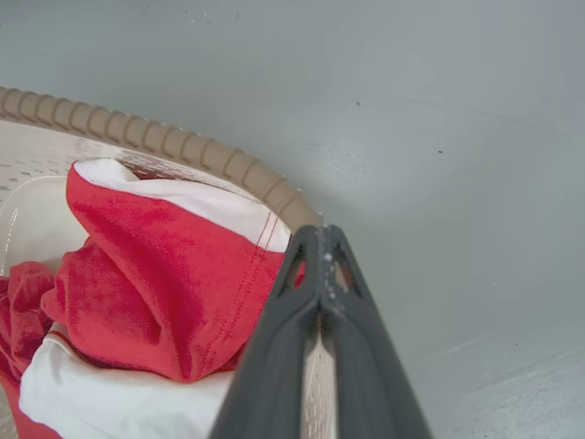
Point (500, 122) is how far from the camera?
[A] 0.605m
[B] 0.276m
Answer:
[B] 0.276m
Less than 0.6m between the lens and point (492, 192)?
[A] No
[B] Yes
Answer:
[B] Yes
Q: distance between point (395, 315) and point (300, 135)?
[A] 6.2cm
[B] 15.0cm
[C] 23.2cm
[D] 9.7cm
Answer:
[B] 15.0cm
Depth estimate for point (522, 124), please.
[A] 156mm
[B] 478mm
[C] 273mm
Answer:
[C] 273mm
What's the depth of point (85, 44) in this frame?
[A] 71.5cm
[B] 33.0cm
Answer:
[B] 33.0cm
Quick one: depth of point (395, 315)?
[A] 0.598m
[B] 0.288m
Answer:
[B] 0.288m
